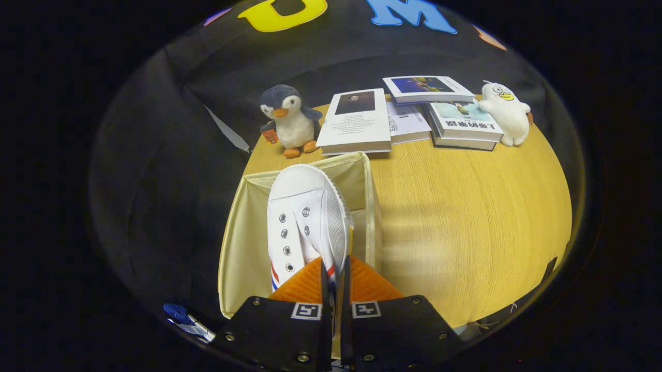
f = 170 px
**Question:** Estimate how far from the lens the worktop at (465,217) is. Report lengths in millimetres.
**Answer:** 255mm

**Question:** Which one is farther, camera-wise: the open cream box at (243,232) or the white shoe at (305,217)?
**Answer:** the open cream box

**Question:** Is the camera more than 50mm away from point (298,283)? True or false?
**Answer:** true

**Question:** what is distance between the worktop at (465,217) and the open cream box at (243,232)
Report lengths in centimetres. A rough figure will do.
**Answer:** 40cm

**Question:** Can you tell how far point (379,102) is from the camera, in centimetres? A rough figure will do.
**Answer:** 39cm

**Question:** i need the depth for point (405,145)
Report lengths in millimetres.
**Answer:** 376mm

